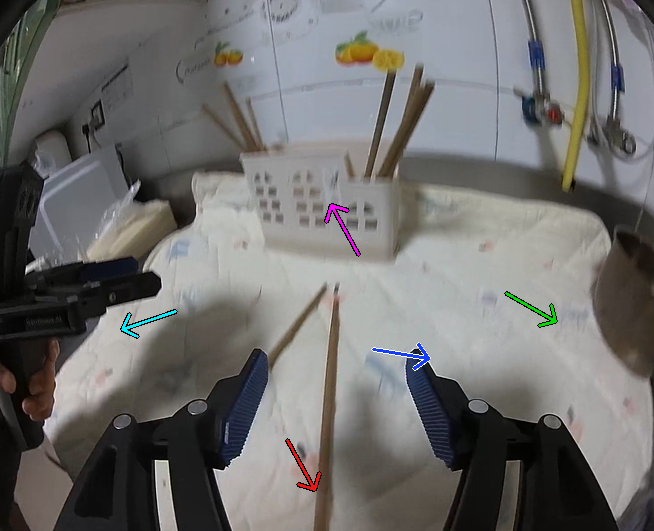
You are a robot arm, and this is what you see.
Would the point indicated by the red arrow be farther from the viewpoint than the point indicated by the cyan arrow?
nope
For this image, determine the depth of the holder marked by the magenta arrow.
about 30.8 cm
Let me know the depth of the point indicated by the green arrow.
about 21.1 cm
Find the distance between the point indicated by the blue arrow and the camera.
about 21.3 cm
